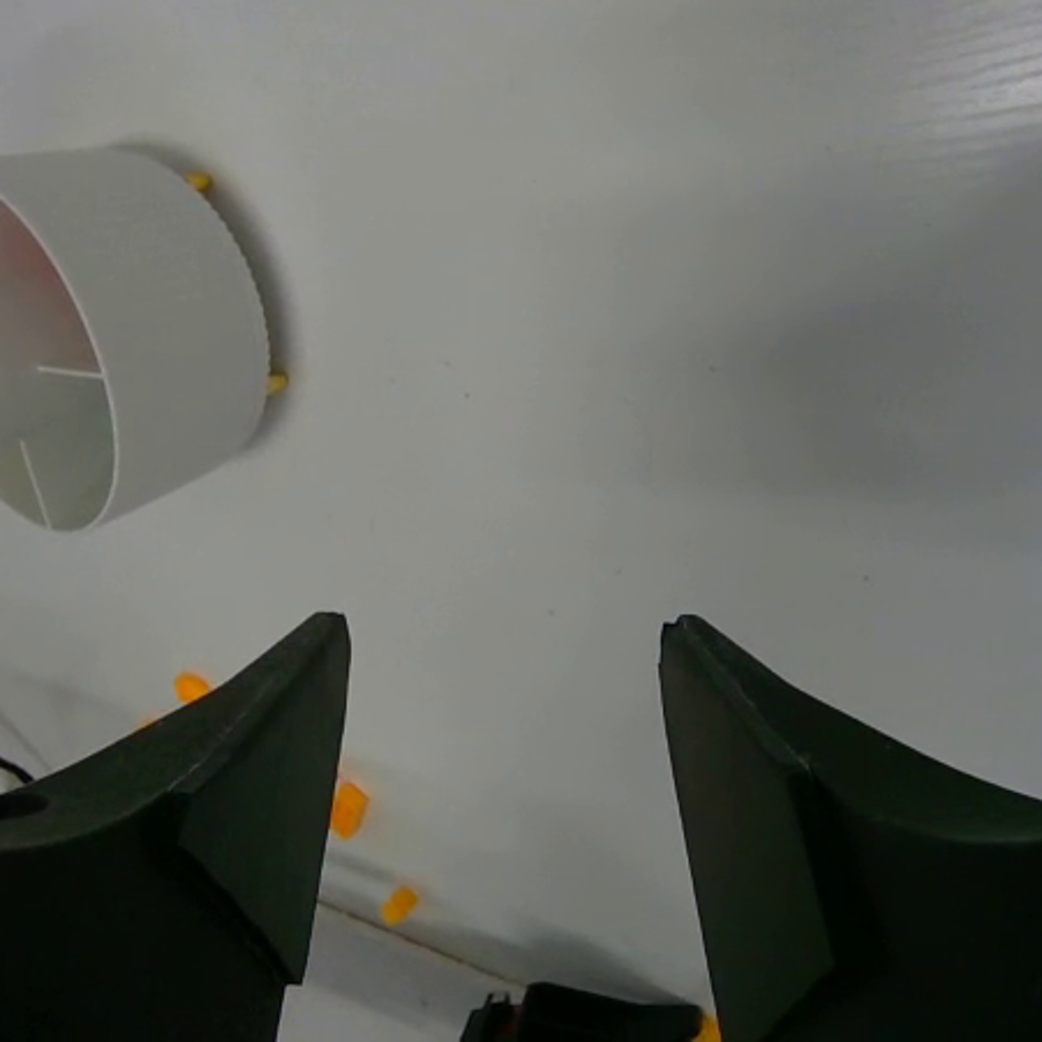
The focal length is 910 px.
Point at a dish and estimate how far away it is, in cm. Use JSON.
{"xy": [146, 324], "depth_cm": 32.4}
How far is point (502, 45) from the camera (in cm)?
28.7
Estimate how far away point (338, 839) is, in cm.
53.2
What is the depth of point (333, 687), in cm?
13.5
